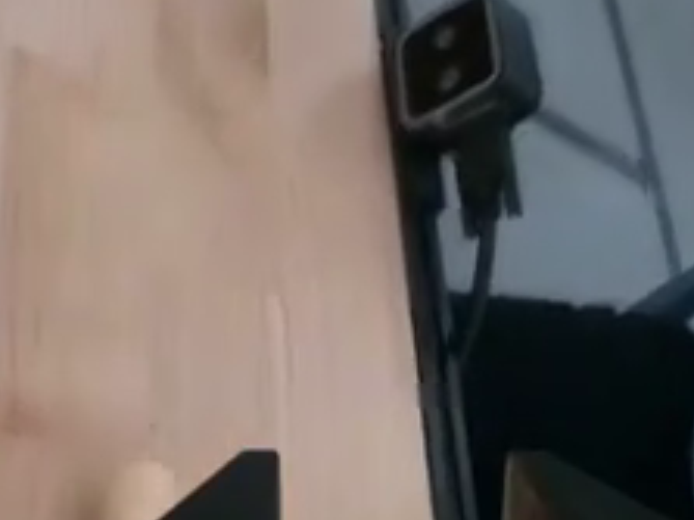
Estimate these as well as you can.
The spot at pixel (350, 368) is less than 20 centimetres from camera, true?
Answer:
no
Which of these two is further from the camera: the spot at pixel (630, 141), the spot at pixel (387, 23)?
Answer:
the spot at pixel (630, 141)
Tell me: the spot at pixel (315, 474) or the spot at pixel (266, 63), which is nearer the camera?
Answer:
the spot at pixel (315, 474)
